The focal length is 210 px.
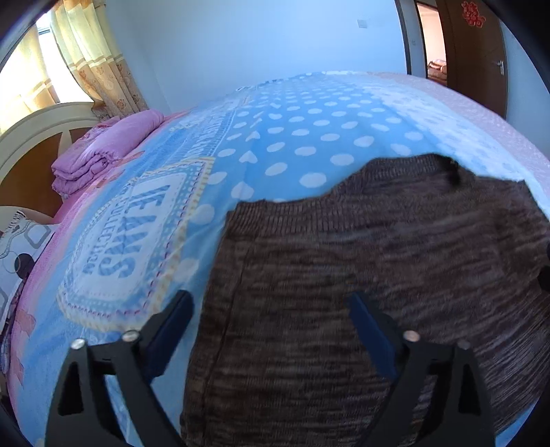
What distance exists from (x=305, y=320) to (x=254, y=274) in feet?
0.172

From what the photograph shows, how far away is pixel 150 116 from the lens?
0.841 metres

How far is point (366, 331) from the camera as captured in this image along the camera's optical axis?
8.1cm

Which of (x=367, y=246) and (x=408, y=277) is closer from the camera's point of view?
(x=408, y=277)

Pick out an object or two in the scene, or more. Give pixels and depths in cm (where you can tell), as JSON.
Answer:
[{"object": "brown door", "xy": [477, 51]}, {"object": "cream headboard", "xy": [41, 130]}, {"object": "folded purple quilt", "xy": [102, 154], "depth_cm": 57.2}, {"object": "brown knitted garment", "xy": [343, 275], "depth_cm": 14.2}, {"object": "patterned pillow", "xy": [20, 254]}]

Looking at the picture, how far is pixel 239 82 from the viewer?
1.589 m

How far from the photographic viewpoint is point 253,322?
0.437ft

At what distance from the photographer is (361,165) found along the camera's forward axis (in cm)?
23.2

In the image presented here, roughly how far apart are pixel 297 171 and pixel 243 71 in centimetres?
192.2

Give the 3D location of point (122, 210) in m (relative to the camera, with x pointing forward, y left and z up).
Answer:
(0.310, 0.262, 0.042)

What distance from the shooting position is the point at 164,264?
0.647 ft

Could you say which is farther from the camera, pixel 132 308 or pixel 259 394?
pixel 132 308

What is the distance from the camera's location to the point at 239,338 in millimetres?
126

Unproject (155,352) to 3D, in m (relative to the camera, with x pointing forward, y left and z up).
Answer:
(0.063, 0.044, -0.045)

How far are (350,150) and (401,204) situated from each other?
0.128 m

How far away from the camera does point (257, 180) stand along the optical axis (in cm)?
25.9

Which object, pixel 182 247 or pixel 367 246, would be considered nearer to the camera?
pixel 367 246

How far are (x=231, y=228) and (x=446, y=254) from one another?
0.186m
